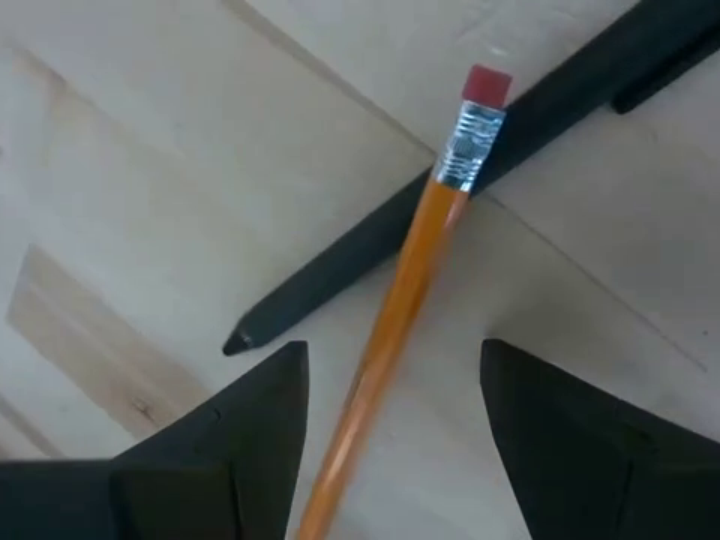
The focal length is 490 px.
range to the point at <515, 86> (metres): 0.09
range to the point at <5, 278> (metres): 0.16
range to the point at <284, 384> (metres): 0.08
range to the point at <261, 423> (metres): 0.07
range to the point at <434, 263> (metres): 0.09
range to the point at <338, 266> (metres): 0.11
